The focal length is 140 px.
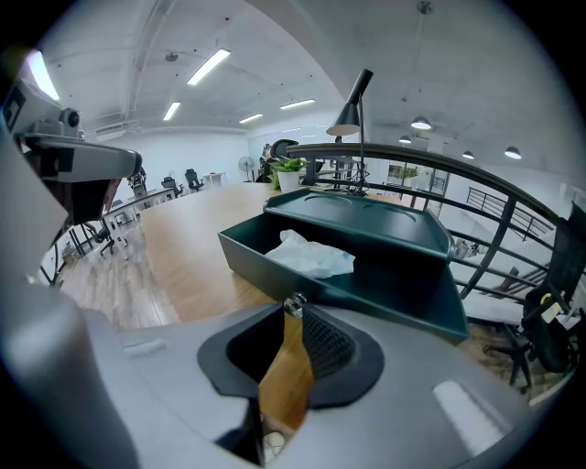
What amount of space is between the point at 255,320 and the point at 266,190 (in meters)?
0.757

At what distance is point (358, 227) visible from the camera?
0.148 metres

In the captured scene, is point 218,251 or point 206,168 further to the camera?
point 206,168

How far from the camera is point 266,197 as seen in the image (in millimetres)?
598

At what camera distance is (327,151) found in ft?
2.644

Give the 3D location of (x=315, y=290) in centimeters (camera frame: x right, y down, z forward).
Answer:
(2.0, 4.7, 11.0)

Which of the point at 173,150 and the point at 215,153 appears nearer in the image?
the point at 173,150

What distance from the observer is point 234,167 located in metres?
6.091

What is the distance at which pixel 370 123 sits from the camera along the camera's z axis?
13.337ft

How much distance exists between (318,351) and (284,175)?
2.115ft

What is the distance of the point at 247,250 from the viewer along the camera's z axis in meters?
0.131

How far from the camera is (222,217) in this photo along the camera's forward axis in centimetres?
39.0

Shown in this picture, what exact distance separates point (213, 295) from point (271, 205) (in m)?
0.154

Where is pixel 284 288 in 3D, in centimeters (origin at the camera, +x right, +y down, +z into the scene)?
(-0.6, 5.1, 12.7)

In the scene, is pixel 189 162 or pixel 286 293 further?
pixel 189 162

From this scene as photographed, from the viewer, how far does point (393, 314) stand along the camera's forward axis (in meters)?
0.081

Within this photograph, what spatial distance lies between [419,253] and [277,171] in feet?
2.125
